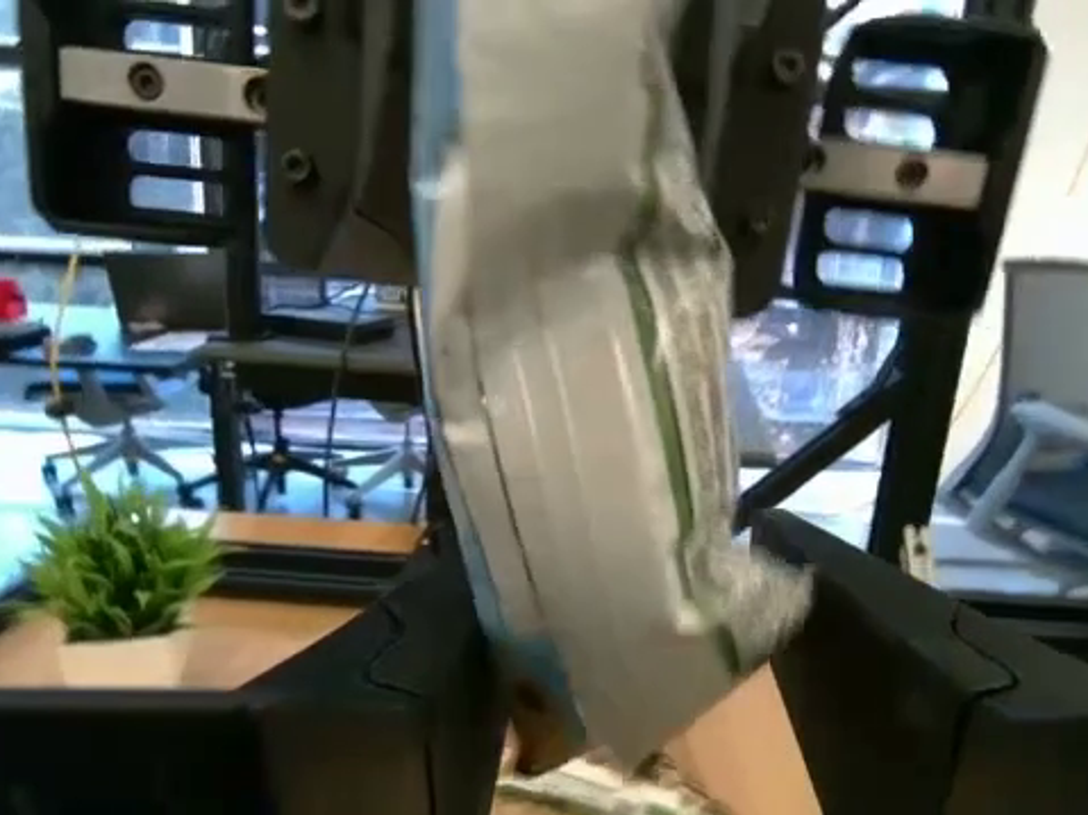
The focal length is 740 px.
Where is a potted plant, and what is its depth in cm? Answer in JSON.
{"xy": [123, 568], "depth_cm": 46.6}
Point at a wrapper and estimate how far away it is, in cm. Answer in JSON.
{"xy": [637, 611], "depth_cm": 6.7}
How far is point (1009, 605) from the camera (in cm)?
68.2
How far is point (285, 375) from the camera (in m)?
1.009
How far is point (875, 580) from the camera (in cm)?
8.0
